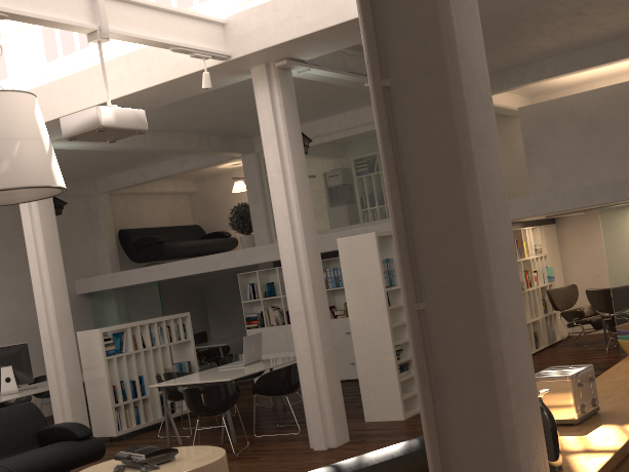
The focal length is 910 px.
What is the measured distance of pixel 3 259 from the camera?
19.7 metres

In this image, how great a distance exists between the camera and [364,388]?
1316 centimetres

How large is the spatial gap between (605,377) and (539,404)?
10.0 ft

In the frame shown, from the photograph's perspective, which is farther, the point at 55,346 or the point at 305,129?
the point at 305,129

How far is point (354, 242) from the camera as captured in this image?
13.1 m

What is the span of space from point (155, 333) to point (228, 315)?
30.3ft

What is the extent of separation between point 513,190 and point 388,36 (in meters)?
17.5

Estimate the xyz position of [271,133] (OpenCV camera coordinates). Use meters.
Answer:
(-0.56, -1.30, 11.73)

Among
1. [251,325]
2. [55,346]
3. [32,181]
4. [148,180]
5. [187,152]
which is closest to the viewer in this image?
[32,181]

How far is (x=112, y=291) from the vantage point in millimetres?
21334

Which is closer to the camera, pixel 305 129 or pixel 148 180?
pixel 305 129

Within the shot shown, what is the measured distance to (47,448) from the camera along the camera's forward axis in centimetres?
1120

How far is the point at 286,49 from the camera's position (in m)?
11.2

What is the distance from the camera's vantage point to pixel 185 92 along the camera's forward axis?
12.6m

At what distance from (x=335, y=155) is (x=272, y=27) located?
8.08 m

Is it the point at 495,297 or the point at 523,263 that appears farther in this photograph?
the point at 523,263

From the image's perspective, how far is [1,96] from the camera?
32.0 ft

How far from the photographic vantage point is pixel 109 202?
881 inches

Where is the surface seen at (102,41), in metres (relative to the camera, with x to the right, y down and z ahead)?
(-2.17, -1.98, 9.33)

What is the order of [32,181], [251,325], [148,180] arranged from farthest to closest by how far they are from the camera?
[148,180], [251,325], [32,181]

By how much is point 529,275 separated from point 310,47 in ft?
29.5

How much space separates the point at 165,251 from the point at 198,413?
10.2 metres

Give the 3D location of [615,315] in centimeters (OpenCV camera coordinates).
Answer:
(502, 134, 1546)
